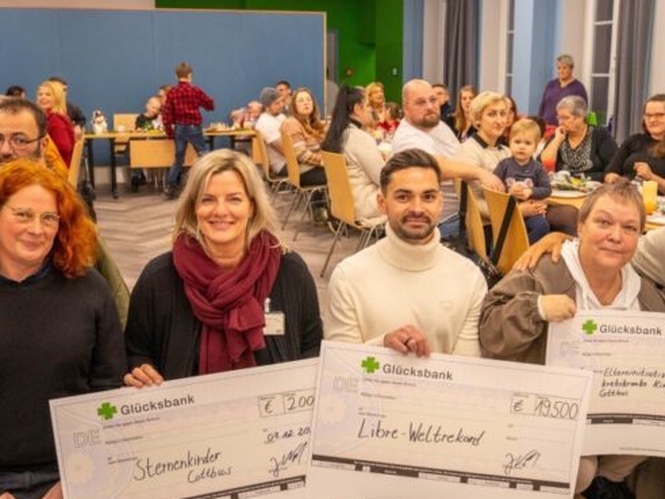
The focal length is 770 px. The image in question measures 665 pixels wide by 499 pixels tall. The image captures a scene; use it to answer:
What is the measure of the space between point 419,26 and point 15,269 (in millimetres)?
12968

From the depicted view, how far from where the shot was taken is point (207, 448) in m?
1.95

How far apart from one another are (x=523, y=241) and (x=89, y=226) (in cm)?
232

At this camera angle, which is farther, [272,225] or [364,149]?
[364,149]

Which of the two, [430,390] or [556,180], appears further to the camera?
[556,180]

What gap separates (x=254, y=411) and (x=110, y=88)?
999cm

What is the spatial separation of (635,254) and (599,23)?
7.08m

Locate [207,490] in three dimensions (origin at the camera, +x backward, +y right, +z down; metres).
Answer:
(-1.96, -0.32, 0.61)

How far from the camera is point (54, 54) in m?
10.9

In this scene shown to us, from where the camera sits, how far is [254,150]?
30.4 feet

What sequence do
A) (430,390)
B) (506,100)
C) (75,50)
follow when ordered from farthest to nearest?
(75,50), (506,100), (430,390)

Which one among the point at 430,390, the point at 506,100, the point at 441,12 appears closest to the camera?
the point at 430,390

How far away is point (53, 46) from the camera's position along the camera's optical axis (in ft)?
35.6

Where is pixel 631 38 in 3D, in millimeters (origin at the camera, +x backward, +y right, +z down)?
(-7609, 2983, -2101)

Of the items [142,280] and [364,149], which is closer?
[142,280]

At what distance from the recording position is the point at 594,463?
2358mm

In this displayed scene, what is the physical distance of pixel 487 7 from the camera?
1117 cm

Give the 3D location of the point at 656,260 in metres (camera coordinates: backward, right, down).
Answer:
(-2.50, 1.06, 0.04)

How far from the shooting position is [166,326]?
83.2 inches

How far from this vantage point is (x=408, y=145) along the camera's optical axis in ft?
15.1

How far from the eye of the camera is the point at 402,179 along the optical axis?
2257 mm

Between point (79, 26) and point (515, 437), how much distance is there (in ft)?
34.1

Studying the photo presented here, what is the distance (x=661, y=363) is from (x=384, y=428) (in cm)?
85
